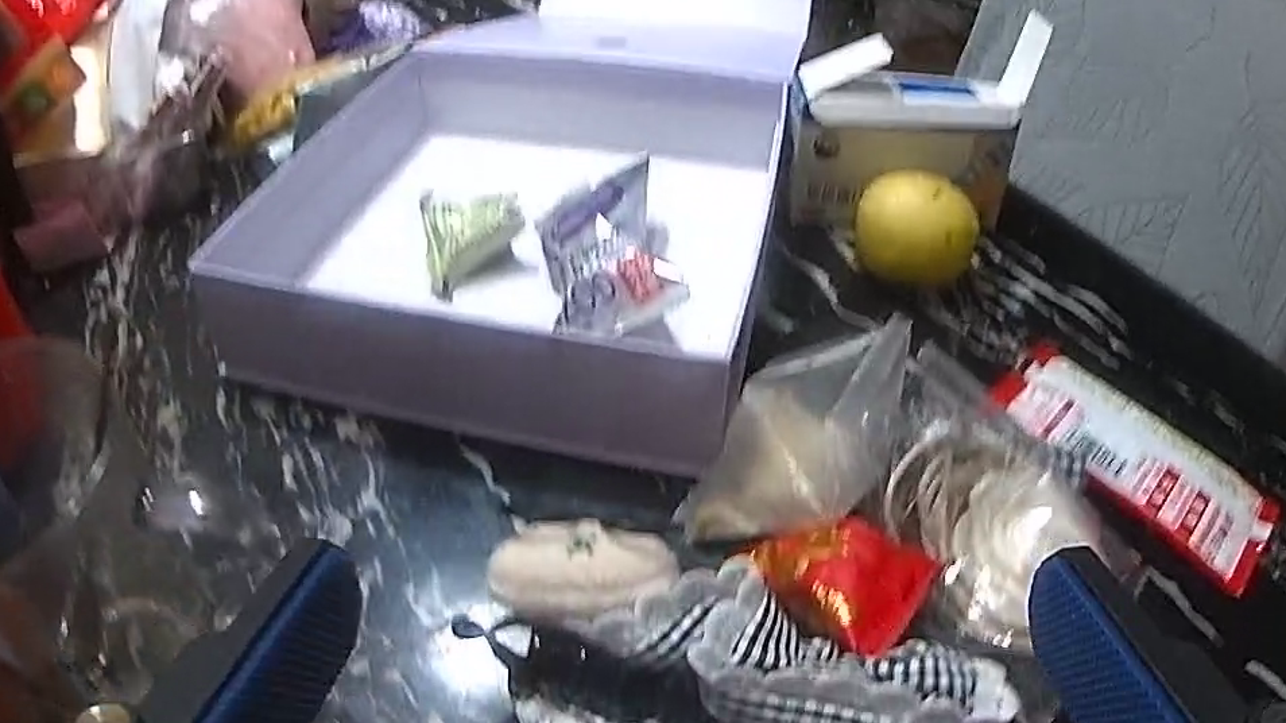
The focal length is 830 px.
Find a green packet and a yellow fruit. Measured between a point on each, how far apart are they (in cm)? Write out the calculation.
Green packet: at (465, 229), depth ≈ 37.5 cm
Yellow fruit: at (917, 227), depth ≈ 35.6 cm
Gap across the image ≈ 20.5 cm
Depth gap = 37.5 - 35.6 = 1.9 cm
Distance = √(gap across the image² + depth gap²) = √(20.5² + 1.9²) = 20.6 cm
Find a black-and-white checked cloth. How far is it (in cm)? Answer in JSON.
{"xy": [800, 706], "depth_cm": 17.7}
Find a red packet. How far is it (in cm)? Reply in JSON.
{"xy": [847, 573], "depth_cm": 22.3}
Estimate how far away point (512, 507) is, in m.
0.284
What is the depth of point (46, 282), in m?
0.363
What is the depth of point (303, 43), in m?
0.476
